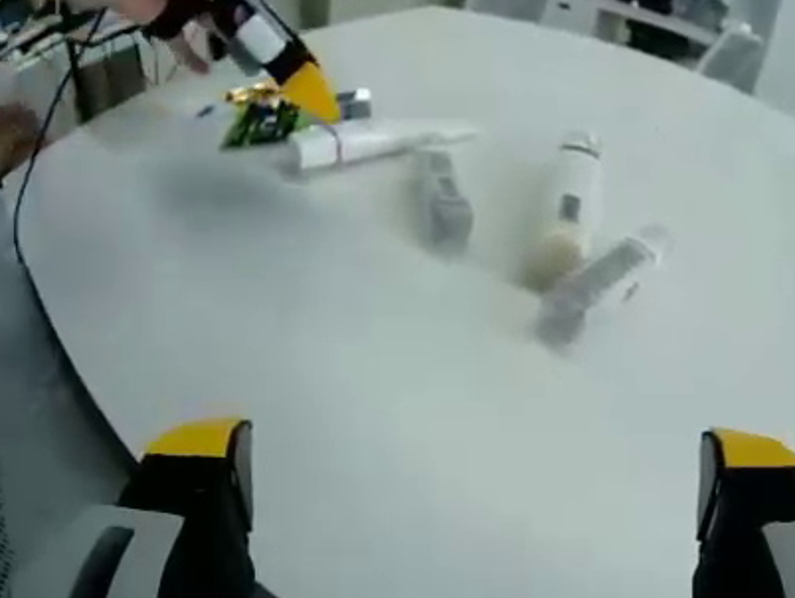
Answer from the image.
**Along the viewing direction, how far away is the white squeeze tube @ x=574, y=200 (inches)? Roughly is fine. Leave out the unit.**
10

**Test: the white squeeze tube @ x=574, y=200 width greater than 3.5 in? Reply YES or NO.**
NO

